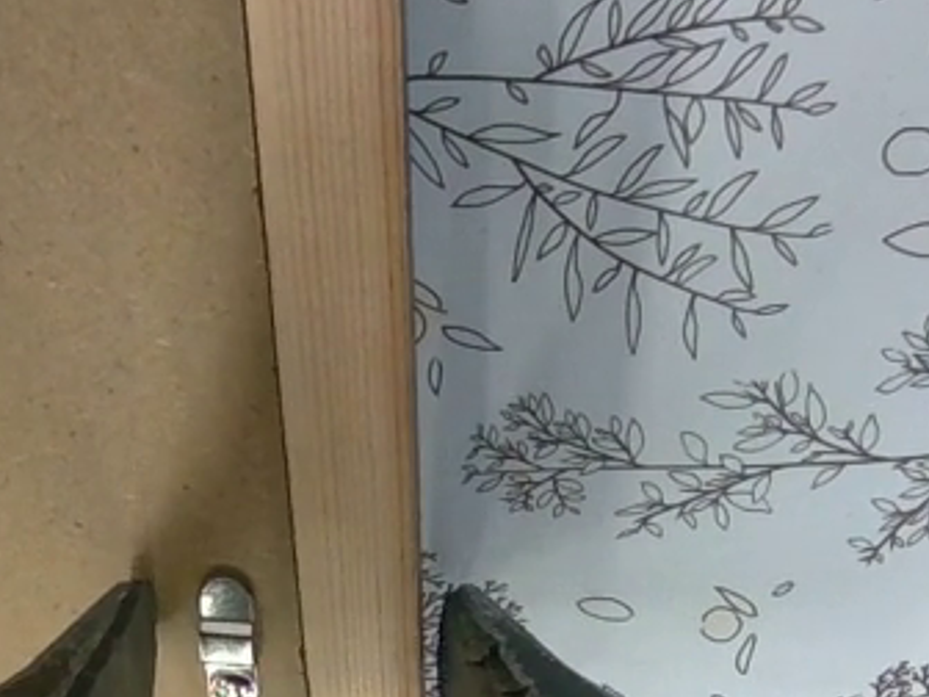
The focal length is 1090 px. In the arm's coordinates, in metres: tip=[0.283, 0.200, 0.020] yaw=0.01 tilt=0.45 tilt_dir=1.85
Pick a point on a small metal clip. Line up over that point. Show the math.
Small metal clip: pixel (225, 604)
Spot straight below the gripper: (294, 613)
Gap right in the picture: about -0.010 m
Gap up in the picture: about 0.000 m
Picture right, in the arm's axes = (cos(yaw), sin(yaw)) = (cos(0.01), sin(0.01)) = (1.000, 0.010)
Picture up, in the arm's axes = (-sin(yaw), cos(yaw)) = (-0.010, 1.000)
Move = gap right * picture right + gap up * picture up = -0.010 * (1.000, 0.010) + 0.000 * (-0.010, 1.000) = (-0.010, 0.000) m
Target = tip + move = (0.283, 0.200) + (-0.010, 0.000) = (0.273, 0.200) m
Distance to move = sqrt((-0.010)^2 + 0.000^2) = 0.010 m
Already lined up (within 0.02 m)? 0.010 < 0.02, so yes
